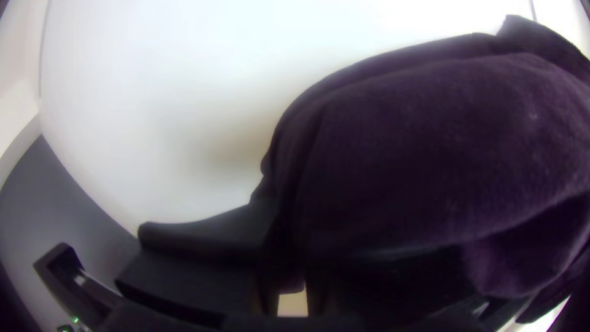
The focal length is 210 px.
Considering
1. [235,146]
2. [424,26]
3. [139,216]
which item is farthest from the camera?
[139,216]

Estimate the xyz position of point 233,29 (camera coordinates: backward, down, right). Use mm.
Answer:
(-324, -196, -110)

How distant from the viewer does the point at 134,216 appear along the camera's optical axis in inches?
35.28

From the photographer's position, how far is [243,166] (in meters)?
0.516

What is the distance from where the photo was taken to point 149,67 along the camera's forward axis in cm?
37.4

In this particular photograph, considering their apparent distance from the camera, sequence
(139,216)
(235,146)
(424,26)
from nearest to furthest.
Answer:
1. (424,26)
2. (235,146)
3. (139,216)

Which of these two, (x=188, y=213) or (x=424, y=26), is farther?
(x=188, y=213)

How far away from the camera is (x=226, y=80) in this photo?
385 millimetres

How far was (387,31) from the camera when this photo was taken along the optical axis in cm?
29.9

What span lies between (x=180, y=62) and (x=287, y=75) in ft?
0.739

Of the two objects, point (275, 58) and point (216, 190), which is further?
point (216, 190)

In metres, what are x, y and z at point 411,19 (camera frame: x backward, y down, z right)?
(-0.277, -0.208, 0.198)

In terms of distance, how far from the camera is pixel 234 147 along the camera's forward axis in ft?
1.585

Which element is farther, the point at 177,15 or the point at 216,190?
the point at 216,190

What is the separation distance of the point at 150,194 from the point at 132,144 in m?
0.264

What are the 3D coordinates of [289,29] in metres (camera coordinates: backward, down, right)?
(-0.319, -0.187, -0.010)

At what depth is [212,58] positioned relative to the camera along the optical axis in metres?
0.359

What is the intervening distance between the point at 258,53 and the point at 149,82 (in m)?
0.282

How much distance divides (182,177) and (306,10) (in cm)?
57.2

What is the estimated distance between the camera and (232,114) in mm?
430

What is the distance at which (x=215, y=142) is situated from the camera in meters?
0.481

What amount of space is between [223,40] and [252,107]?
146mm

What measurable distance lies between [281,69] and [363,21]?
0.549ft
